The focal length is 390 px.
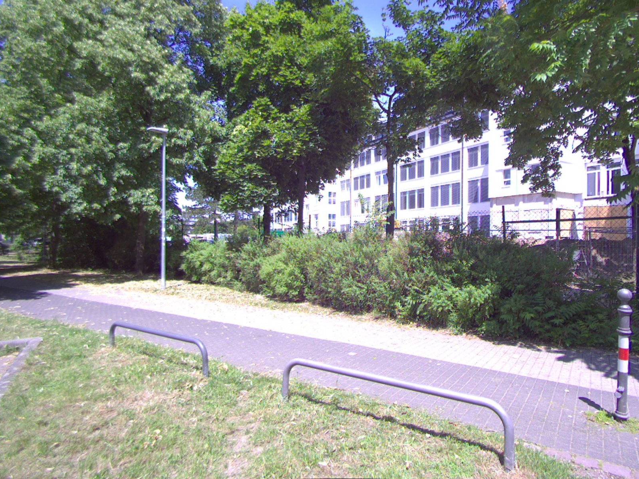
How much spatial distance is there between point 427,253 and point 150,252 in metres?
13.4

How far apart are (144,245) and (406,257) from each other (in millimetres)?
14372

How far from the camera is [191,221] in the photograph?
236 ft

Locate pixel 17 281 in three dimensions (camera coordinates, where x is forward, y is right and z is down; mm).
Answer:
(14113, -10254, 1371)

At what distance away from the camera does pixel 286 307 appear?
864 centimetres

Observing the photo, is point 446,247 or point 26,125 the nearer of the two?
point 446,247

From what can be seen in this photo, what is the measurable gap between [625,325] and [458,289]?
2.33 meters

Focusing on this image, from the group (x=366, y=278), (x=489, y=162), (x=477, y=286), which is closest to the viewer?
(x=477, y=286)

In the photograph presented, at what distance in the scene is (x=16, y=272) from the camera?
17227mm

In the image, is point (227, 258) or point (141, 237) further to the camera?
point (141, 237)

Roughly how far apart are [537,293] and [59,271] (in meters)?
17.7

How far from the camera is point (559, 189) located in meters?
35.3

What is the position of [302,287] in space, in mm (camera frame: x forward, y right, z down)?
(9538, -394, 1105)

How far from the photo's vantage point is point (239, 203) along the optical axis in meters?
11.2

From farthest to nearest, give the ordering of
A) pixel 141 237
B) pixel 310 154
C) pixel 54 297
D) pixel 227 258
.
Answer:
pixel 141 237 → pixel 310 154 → pixel 227 258 → pixel 54 297

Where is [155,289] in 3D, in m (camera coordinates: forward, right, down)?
(11.43, -4.60, 1.37)

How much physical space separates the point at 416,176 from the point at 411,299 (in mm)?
50791

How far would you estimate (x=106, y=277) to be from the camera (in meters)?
14.8

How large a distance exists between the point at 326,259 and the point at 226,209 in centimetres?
372

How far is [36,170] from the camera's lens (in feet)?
49.4

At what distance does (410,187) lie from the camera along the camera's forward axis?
5713 centimetres

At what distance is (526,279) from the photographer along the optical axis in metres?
6.23
